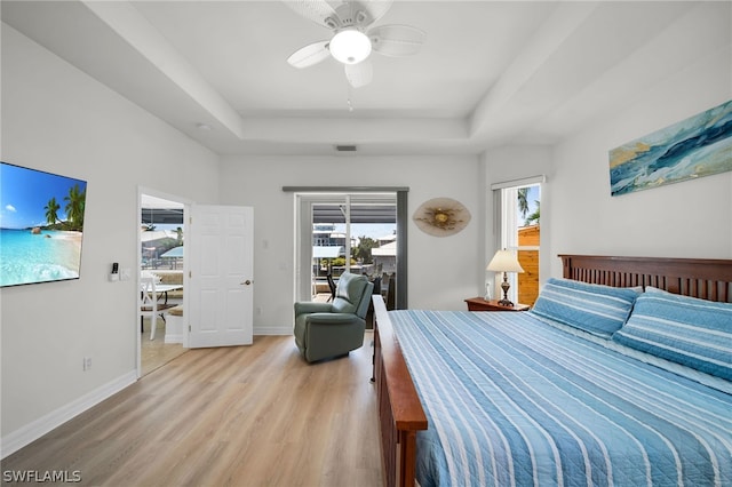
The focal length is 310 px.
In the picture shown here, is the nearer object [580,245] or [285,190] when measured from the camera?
[580,245]

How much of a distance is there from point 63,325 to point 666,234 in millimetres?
4646

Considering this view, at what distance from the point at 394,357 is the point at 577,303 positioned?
1.74 m

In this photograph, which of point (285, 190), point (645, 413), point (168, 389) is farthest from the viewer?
point (285, 190)

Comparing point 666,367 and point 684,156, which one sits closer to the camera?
point 666,367

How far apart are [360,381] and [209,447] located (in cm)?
139

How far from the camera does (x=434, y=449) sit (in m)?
1.06

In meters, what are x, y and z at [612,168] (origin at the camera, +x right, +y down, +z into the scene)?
(2.32, -0.71, 2.95)

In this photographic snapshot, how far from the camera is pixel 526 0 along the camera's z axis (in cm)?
207

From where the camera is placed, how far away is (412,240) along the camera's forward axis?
4.68 m

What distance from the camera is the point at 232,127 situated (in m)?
3.71

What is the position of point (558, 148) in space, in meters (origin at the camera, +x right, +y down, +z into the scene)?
(2.39, -1.19, 3.89)

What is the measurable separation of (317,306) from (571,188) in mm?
3339

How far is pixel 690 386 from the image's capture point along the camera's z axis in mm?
1448

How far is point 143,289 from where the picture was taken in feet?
16.1

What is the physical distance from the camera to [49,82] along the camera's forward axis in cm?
222

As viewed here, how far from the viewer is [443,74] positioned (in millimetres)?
2990

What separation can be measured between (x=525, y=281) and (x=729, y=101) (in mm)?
2643

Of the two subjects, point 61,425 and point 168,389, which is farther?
point 168,389

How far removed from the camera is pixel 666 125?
2.44 meters

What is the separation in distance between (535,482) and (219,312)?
398 centimetres

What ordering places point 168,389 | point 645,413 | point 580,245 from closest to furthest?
point 645,413, point 168,389, point 580,245

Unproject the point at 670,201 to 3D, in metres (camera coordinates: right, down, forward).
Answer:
(2.34, -0.32, 2.40)
